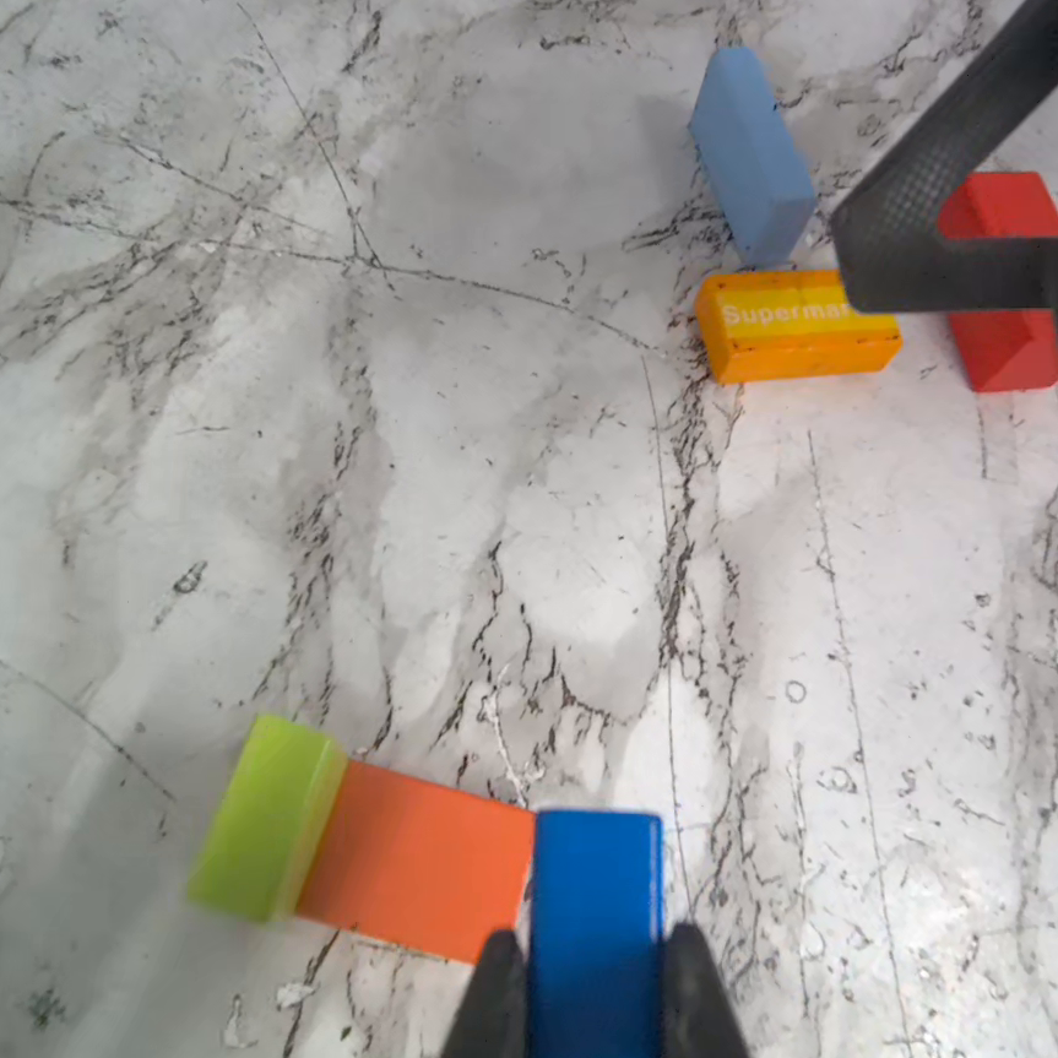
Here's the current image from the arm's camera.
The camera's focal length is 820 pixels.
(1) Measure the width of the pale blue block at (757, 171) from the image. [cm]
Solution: I'd say 3.1 centimetres.
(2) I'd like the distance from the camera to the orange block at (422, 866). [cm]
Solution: Looks like 17.0 centimetres.
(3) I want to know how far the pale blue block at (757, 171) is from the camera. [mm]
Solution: Depth: 251 millimetres.
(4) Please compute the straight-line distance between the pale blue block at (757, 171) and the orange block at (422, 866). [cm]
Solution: They're about 20.4 centimetres apart.
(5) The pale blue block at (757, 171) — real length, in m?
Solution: I'd guess 0.064 metres.
